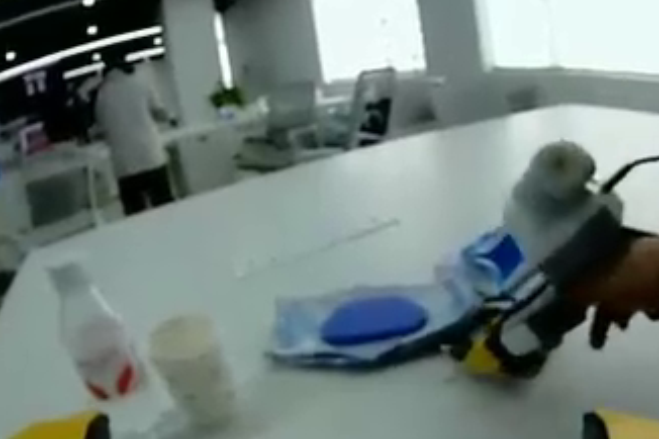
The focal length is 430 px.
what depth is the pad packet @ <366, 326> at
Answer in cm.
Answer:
The depth is 42.7 cm.
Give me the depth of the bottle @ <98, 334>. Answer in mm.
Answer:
I'd estimate 276 mm.
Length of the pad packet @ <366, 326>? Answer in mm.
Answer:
Looks like 218 mm.
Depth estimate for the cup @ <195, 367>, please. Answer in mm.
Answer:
About 309 mm from the camera.
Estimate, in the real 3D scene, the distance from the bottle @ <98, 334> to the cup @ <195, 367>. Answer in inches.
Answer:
~3.2 in
